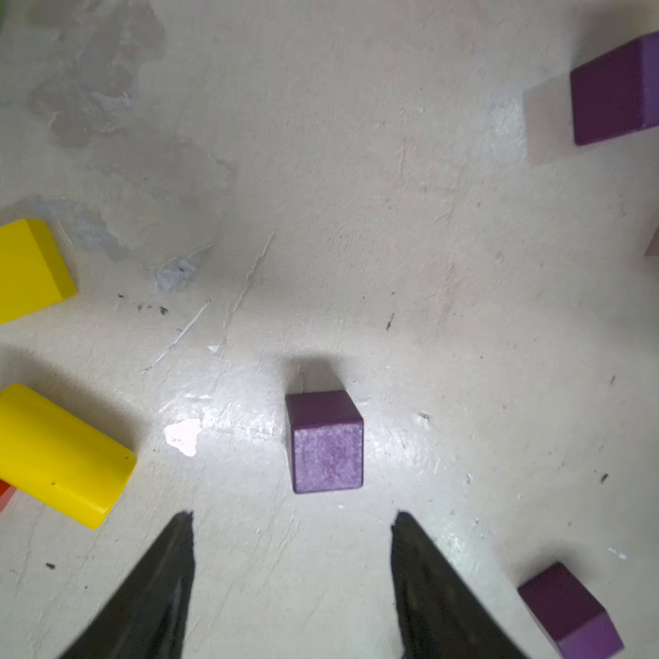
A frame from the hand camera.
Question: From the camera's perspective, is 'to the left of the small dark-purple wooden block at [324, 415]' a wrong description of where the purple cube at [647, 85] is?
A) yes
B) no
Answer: A

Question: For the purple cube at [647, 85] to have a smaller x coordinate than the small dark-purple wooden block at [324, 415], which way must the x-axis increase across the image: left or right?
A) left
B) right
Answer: A

